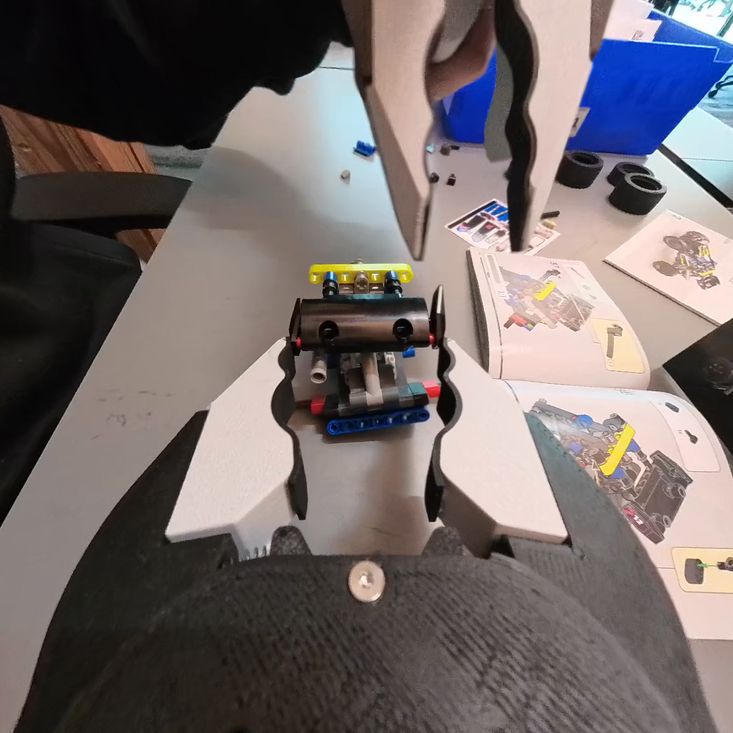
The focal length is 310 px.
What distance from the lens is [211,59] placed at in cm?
21.0

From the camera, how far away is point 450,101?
0.361m

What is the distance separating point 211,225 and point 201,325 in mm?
118

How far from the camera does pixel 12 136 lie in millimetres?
567

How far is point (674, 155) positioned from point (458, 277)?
432mm

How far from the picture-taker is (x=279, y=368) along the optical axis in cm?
10.7

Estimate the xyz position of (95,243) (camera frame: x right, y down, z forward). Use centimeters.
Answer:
(-23.2, -10.5, 26.3)

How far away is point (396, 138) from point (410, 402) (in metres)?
0.114

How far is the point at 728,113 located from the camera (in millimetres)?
2602

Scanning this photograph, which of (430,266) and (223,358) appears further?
(430,266)

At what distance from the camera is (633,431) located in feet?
0.535

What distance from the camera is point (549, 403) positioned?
0.174 metres

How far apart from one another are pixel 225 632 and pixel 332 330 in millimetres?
106

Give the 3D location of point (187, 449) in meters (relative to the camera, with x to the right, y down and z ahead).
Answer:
(-0.045, 0.021, 0.077)

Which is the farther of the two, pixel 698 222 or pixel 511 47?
pixel 698 222

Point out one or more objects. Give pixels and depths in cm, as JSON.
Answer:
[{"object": "blue bin", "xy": [634, 91], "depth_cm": 34.6}, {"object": "sticker sheet", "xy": [484, 222], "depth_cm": 30.3}, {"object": "yellow beam", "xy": [359, 273], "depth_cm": 16.0}, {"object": "tabletop", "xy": [222, 301], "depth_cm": 22.6}]

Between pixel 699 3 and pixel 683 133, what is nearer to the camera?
pixel 683 133

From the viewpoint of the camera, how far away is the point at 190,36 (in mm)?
199
